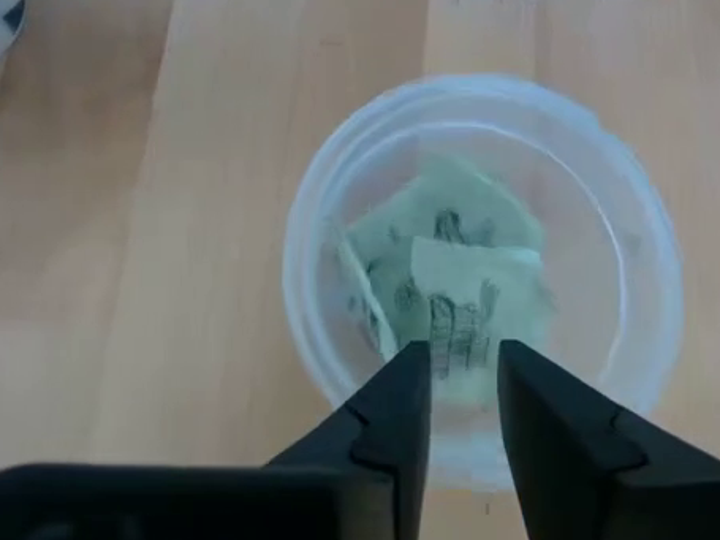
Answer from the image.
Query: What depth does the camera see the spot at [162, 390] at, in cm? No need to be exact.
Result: The camera is 17 cm from the spot at [162, 390].
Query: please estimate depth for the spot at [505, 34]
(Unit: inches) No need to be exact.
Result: About 8 in from the camera.
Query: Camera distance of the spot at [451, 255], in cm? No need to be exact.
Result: Around 16 cm.
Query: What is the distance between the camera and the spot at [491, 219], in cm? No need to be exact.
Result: I'd estimate 16 cm.
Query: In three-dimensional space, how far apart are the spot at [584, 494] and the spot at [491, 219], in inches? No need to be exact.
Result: Close to 4 in.
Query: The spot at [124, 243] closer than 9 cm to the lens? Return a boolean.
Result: false
